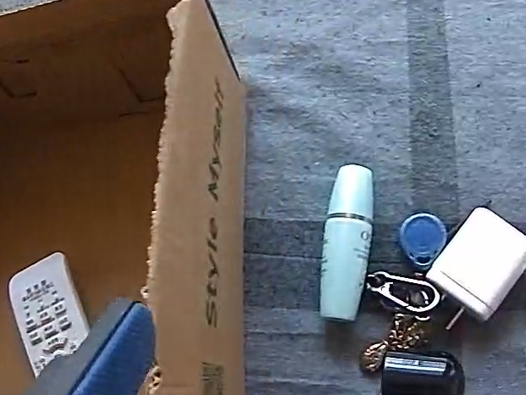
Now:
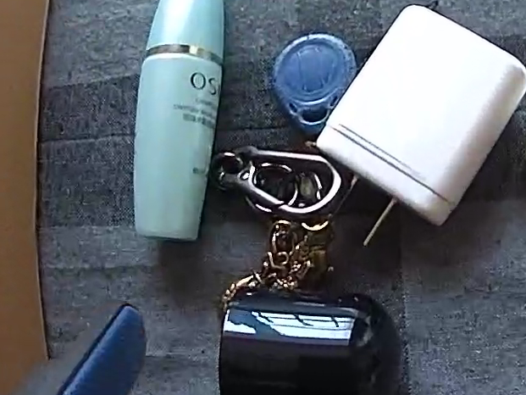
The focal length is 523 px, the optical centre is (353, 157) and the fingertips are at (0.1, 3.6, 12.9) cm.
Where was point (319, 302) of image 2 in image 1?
[428, 355]
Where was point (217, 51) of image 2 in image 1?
[370, 217]
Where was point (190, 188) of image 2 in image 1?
[356, 294]
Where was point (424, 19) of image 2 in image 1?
[486, 215]
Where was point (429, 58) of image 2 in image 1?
[487, 237]
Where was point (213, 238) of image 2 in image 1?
[359, 321]
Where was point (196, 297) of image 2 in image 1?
[346, 352]
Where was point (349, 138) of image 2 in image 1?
[445, 275]
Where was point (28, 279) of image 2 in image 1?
[240, 337]
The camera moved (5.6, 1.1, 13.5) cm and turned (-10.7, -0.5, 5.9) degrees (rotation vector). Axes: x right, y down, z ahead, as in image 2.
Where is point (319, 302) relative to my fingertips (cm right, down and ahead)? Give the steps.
In image 1: (428, 355)
Lens distortion: too large to triangulate
Depth ≈ 12.5 cm
Right of the camera = (x - centre x) · depth / focal length = (319 - 353) · 12.5 / 523 = -0.8 cm
Down from the camera = (y - centre y) · depth / focal length = (302 - 157) · 12.5 / 523 = 3.5 cm
From the fingertips = (right, down, depth) - fingertips = (-0.8, 3.5, 12.5) - (0.1, 3.6, 12.9) = (-0.9, -0.1, -0.4) cm
Would closing now pinch that exact spot? yes
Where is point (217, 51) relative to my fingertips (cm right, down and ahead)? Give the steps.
In image 1: (370, 217)
Lens distortion: small
With the camera's turn undone = (370, 217) rotated by (10.7, 0.5, -5.9) degrees = (376, 117)
Parallax in x = 376 - 217 = 159 px
Pixels from centre = 376 - 353 = 23 px
Depth = (focal length · move right - pixels from centre · move ahead) / parallax = (523 · 5.6 - 23 · 13.5) / 159 = (2928.8 - 310.5) / 159 = 2618.3 / 159 = 16.5 cm
Right of the camera ≈ -4.5 cm
Down from the camera ≈ -3.5 cm
From the fingertips = (right, down, depth) - fingertips = (-4.5, -3.5, 16.5) - (0.1, 3.6, 12.9) = (-4.6, -7.1, 3.6) cm
Would closing now pinch that exact spot? no
